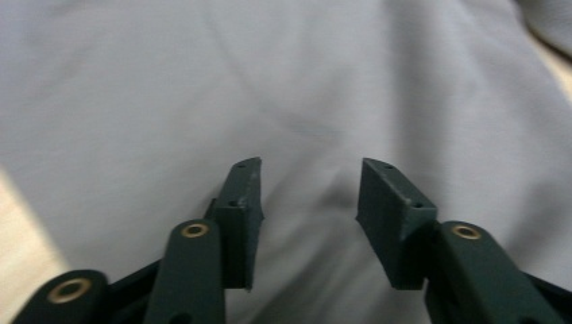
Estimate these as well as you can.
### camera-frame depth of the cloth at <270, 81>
The cloth at <270, 81> sits about 141 mm away.

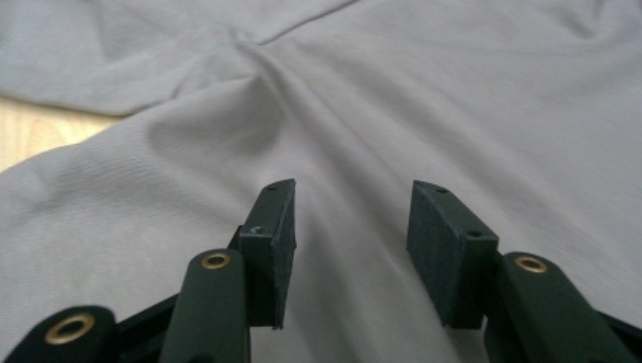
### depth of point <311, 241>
Point <311, 241> sits about 126 mm away.

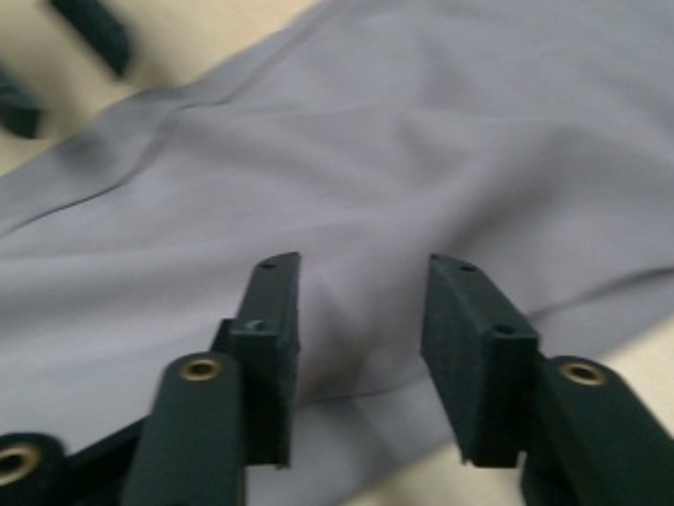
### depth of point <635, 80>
Point <635, 80> sits about 212 mm away.

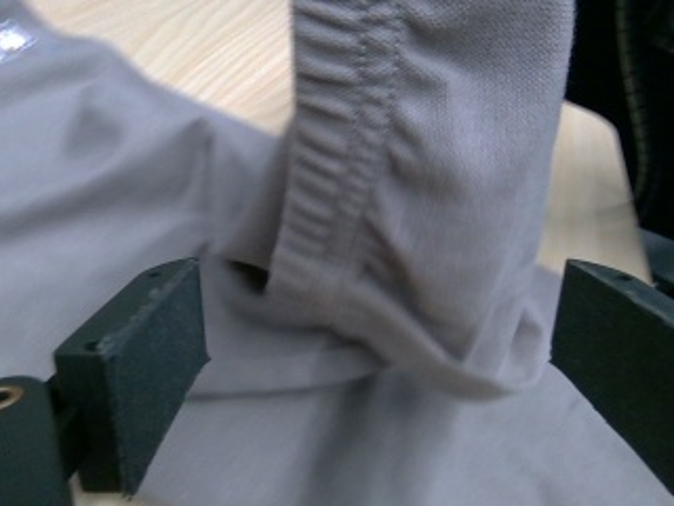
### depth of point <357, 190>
Point <357, 190> sits about 109 mm away.

